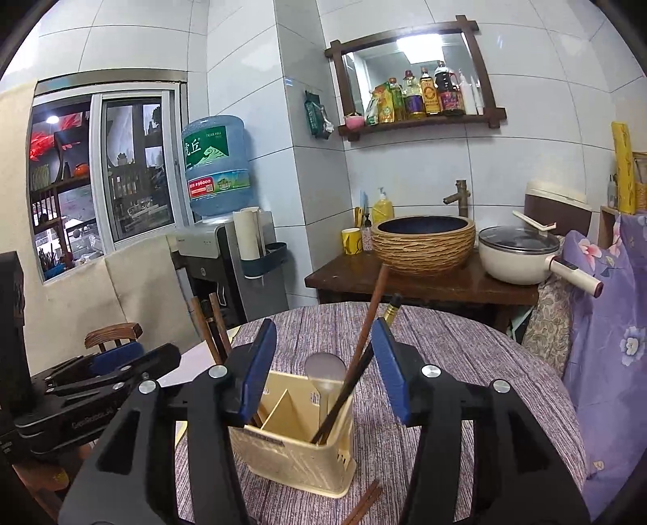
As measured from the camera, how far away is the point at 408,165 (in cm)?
99.9

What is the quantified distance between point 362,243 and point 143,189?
3.341 ft

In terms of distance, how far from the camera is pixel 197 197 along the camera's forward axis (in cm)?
80.6

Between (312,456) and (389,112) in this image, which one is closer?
(312,456)

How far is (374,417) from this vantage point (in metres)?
0.298

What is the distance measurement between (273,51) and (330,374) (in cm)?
107.6

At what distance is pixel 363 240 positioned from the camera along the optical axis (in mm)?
1082

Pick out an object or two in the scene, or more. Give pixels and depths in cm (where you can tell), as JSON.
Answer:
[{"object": "spoon", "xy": [324, 368], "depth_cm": 19.1}, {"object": "cream utensil holder", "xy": [299, 452], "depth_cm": 14.8}, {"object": "brown chopstick", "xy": [370, 312]}]

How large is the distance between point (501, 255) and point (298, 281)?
29.59 inches

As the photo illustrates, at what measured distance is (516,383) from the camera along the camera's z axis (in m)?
0.273

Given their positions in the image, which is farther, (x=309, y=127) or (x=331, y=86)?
(x=331, y=86)

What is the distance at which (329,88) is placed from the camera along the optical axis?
98.9 cm

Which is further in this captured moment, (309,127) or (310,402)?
(309,127)

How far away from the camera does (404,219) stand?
3.175 ft

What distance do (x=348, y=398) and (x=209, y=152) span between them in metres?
0.861

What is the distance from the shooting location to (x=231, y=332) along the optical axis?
22.63 inches

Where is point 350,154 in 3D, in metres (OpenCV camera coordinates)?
(0.128, -0.515, 1.123)

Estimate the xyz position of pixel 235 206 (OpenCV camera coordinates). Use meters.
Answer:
(-0.334, -0.202, 0.876)
